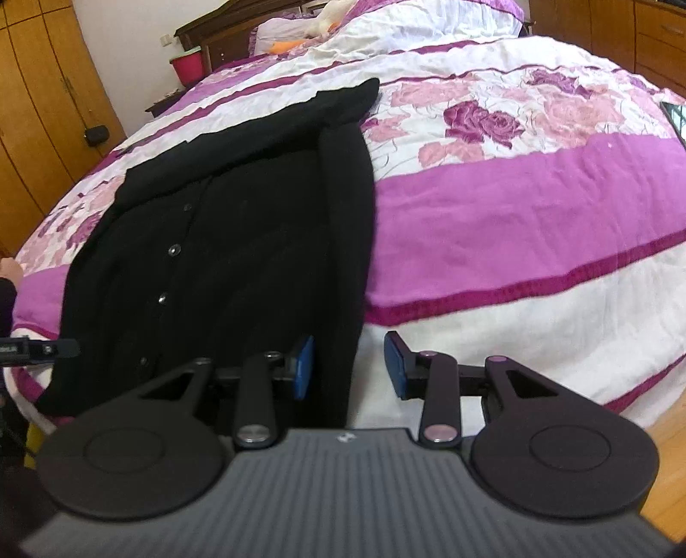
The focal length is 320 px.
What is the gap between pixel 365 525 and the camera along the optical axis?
3.5 cm

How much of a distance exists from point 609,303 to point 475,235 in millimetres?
107

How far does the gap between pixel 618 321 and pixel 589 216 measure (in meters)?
0.081

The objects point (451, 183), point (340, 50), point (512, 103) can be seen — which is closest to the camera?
point (451, 183)

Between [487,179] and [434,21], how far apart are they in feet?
2.768

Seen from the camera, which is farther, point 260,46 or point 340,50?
point 260,46

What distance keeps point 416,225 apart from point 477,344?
0.090 meters

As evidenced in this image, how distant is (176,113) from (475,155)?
46.14 inches

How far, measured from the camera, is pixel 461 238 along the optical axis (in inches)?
7.80

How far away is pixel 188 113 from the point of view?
0.856 meters

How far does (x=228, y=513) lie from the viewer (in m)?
0.035

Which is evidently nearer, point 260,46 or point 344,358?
point 344,358

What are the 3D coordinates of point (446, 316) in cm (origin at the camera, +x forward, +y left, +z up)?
(17.3, -5.5, -2.9)

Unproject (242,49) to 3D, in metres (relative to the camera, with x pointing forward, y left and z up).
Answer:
(1.726, 0.718, 1.463)

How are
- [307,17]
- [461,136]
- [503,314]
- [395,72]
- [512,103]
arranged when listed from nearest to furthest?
[503,314] → [461,136] → [512,103] → [395,72] → [307,17]

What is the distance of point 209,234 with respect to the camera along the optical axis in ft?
0.867

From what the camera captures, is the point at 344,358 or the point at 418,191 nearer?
the point at 344,358

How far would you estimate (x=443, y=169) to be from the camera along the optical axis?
247mm

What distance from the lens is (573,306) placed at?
0.522ft

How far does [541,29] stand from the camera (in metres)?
1.426

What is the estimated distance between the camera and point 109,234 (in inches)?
12.89

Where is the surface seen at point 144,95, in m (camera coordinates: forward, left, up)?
(2.003, 1.717, 1.430)

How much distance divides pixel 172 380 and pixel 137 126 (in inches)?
120.89
